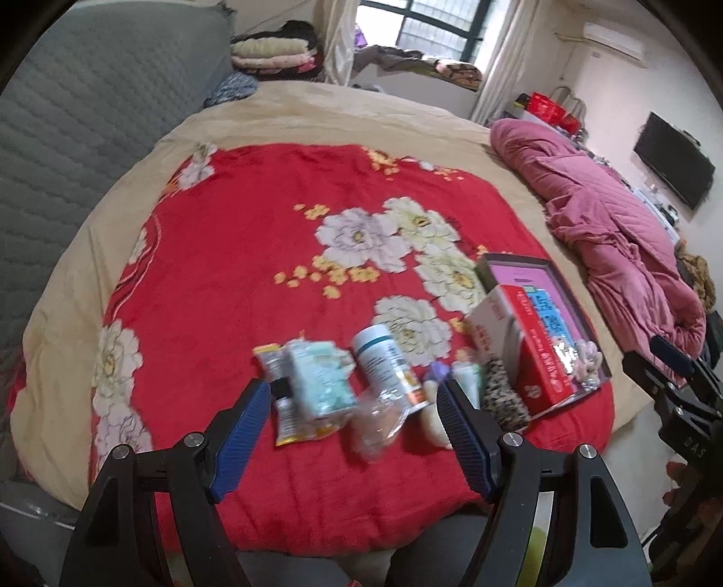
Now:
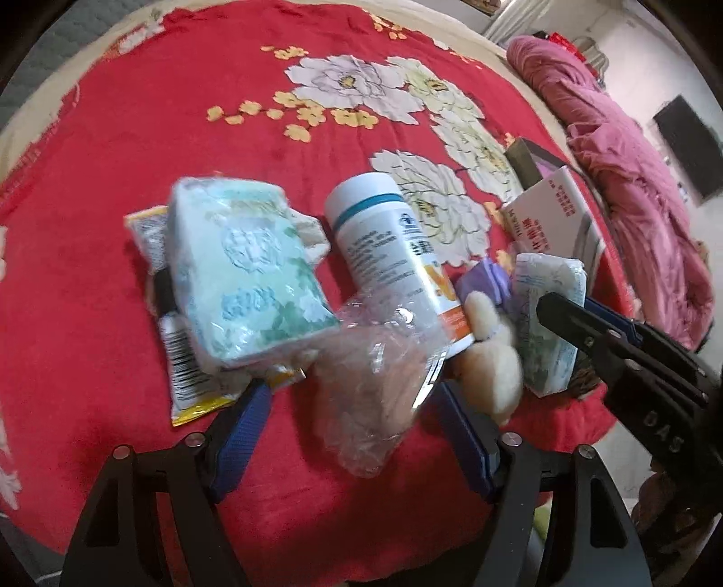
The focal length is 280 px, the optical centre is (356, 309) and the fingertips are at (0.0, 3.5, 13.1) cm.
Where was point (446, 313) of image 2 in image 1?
[411, 392]
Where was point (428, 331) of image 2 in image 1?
[401, 401]
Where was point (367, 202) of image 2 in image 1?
[372, 342]
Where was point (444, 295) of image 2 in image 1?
[410, 384]
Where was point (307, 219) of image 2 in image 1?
[343, 353]
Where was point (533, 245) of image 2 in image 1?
[482, 342]
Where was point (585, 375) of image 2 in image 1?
[505, 417]
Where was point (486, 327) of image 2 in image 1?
[432, 398]
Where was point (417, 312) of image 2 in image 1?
[395, 393]
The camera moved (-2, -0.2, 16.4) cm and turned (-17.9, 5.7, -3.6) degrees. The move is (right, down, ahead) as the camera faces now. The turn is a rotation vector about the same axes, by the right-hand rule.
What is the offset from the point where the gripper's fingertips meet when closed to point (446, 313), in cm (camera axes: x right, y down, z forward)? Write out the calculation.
Same point in image 1: (411, 392)
Lens distortion: small
With the camera's turn undone = (411, 392) rotated by (17.9, -5.7, 3.6) degrees = (378, 304)
Parallax in x = 378 - 446 = -68 px
Pixels from centre = 378 - 356 = 22 px
Depth = (focal length * move right - pixels from centre * move ahead) / parallax = (280 * (-2) - 22 * 16.4) / (-68) = (-560 - 360.8) / (-68) = -920.8 / (-68) = 13.5 cm
Right of the camera ≈ 4.5 cm
Down from the camera ≈ 0.2 cm
Offset = (right, down, depth) - fingertips = (4.5, 0.2, 13.5) - (0.0, 3.5, 13.1) = (4.5, -3.3, 0.4) cm
Would closing now pinch that exact spot? no
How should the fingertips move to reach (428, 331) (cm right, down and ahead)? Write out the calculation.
Same point in image 1: (401, 401)
Lens distortion: small
With the camera's turn undone = (401, 401) rotated by (17.9, -5.7, 3.6) degrees = (368, 312)
Parallax in x = 368 - 428 = -60 px
Pixels from centre = 368 - 356 = 12 px
Depth = (focal length * move right - pixels from centre * move ahead) / parallax = (280 * (-2) - 12 * 16.4) / (-60) = (-560 - 196.8) / (-60) = -756.8 / (-60) = 12.6 cm
Right of the camera = (x - centre x) * depth / focal length = (428 - 356) * 12.6 / 280 = 3.2 cm
Down from the camera = (y - centre y) * depth / focal length = (331 - 309) * 12.6 / 280 = 1.0 cm
Offset = (right, down, depth) - fingertips = (3.2, 1.0, 12.6) - (0.0, 3.5, 13.1) = (3.2, -2.5, -0.5) cm
Would closing now pinch that exact spot? no
